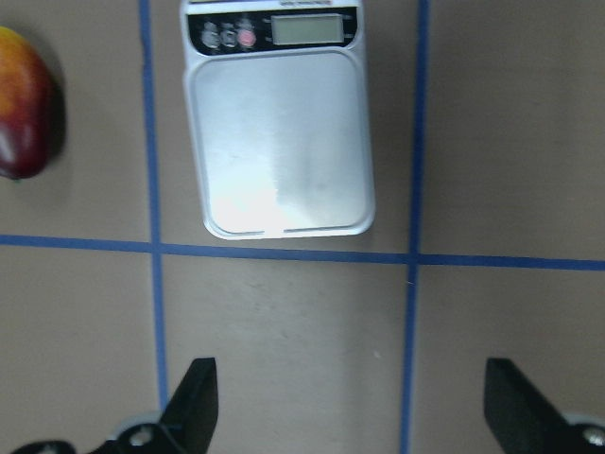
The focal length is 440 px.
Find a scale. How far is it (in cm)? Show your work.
Location: (276, 92)
Edge pixels: (189, 122), (367, 111)
Size in the image = √((367 − 189)² + (122 − 111)²) = 178 px
True size ≈ 14.4 cm
Distance = focal length × true size ÷ size in the image = 440 × 14.4 ÷ 178 = 35.6 cm
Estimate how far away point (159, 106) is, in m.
0.387
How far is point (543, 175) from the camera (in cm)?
39.6
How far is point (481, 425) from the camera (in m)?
0.432
